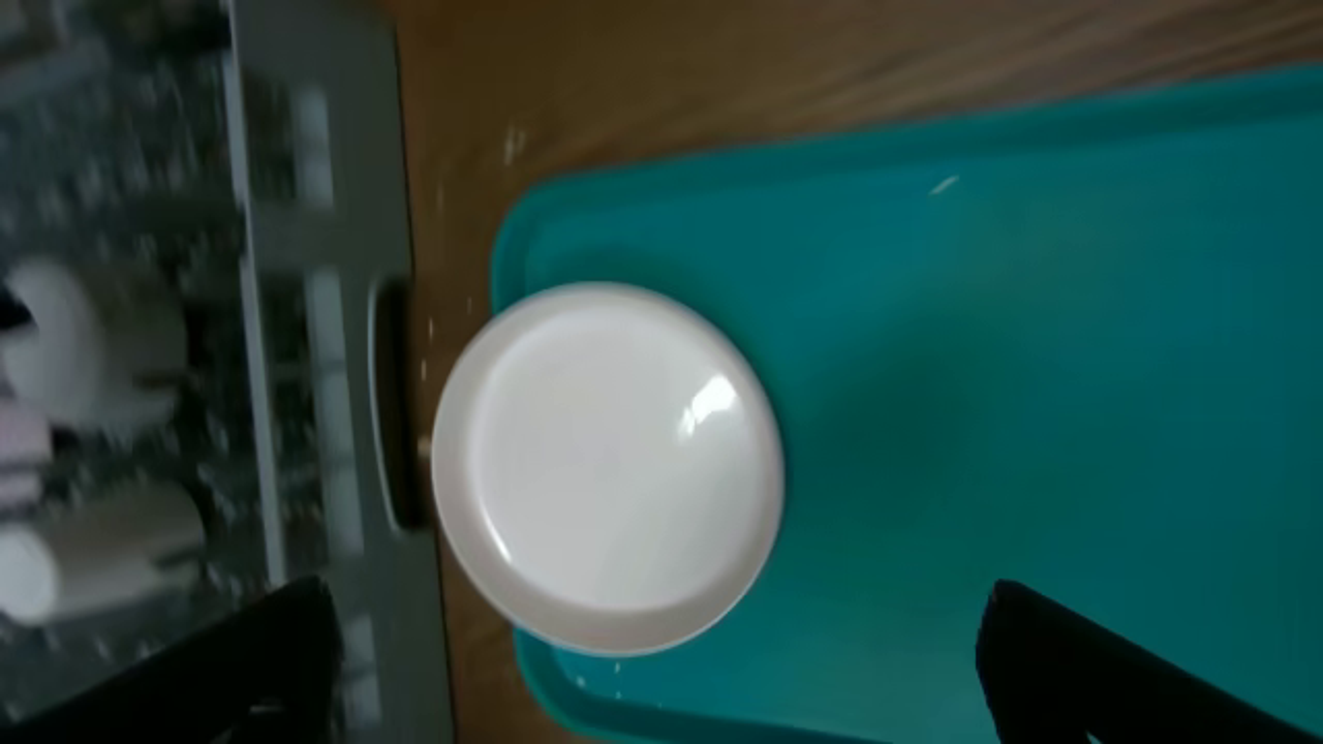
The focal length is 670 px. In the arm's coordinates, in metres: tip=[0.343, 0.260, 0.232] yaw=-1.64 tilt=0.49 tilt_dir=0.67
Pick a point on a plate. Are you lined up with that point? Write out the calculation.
Plate: pixel (608, 463)
Spot straight below the gripper: (829, 408)
Error right in the picture: about -0.113 m
Error up in the picture: about -0.035 m
Picture right, in the arm's axes = (cos(yaw), sin(yaw)) = (cos(-1.64), sin(-1.64)) = (-0.069, -0.998)
Picture up, in the arm's axes = (-sin(yaw), cos(yaw)) = (0.998, -0.069)
Move = error right * picture right + error up * picture up = -0.113 * (-0.069, -0.998) + (-0.035) * (0.998, -0.069) = (-0.027, 0.115) m
Goal = tip + move = (0.343, 0.260) + (-0.027, 0.115) = (0.316, 0.375) m
Distance to move = sqrt((-0.027)^2 + 0.115^2) = 0.118 m
Lined up (within 0.02 m)? 0.118 >= 0.02, so no
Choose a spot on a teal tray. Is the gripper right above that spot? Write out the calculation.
Teal tray: pixel (1007, 288)
Spot straight below the gripper: (829, 408)
Error right in the picture: about 0.075 m
Error up in the picture: about 0.056 m
Picture right, in the arm's axes = (cos(yaw), sin(yaw)) = (cos(-1.64), sin(-1.64)) = (-0.069, -0.998)
Picture up, in the arm's axes = (-sin(yaw), cos(yaw)) = (0.998, -0.069)
Move = error right * picture right + error up * picture up = 0.075 * (-0.069, -0.998) + 0.056 * (0.998, -0.069) = (0.051, -0.079) m
Goal = tip + move = (0.343, 0.260) + (0.051, -0.079) = (0.394, 0.181) m
Distance to move = sqrt(0.051^2 + (-0.079)^2) = 0.094 m
Lined up (within 0.02 m)? 0.094 >= 0.02, so no
